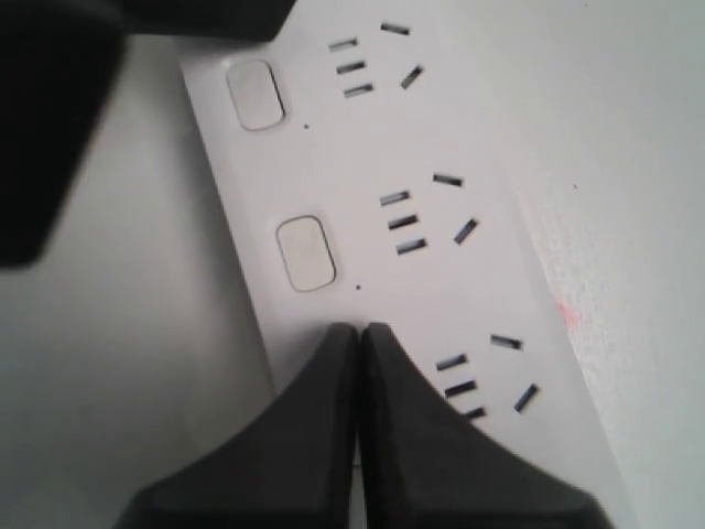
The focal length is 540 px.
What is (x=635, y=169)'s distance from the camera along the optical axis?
0.161 m

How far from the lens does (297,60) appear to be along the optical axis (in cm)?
12.8

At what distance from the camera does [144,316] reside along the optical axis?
0.143 metres

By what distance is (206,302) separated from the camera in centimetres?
14.5

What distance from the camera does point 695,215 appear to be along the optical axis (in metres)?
0.160

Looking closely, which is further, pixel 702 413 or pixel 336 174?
pixel 702 413

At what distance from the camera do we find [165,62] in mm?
152

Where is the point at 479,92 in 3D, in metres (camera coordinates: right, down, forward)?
(0.037, -0.044, 0.159)

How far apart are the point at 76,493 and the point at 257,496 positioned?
10.8 centimetres

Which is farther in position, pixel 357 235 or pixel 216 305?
pixel 216 305

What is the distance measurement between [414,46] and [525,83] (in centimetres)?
4.7

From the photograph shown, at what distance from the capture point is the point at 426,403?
0.273ft

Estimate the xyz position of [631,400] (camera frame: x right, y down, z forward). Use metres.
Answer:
(0.078, 0.044, 0.152)

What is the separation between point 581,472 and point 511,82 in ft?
0.346

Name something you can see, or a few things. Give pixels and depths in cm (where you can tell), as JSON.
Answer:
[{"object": "table", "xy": [565, 314]}, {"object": "strip", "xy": [441, 287], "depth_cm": 12.4}]

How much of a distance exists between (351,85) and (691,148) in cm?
10.7

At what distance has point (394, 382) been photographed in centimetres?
9.0
